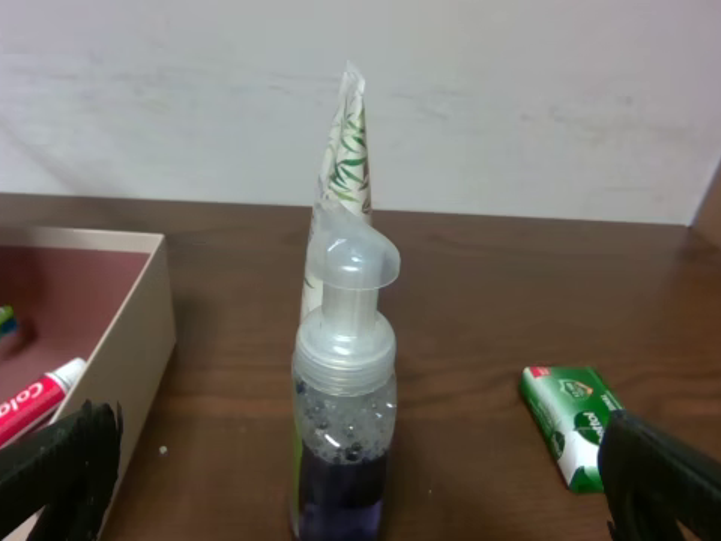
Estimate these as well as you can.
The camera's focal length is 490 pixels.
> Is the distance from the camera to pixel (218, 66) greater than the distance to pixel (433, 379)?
yes
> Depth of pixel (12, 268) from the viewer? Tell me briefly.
The depth is 32.7 cm.
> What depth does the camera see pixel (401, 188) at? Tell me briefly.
Roughly 61.0 cm from the viewpoint.
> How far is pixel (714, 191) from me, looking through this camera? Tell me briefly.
Looks like 62.7 cm.
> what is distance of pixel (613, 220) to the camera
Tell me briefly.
Maybe 65.9 cm.
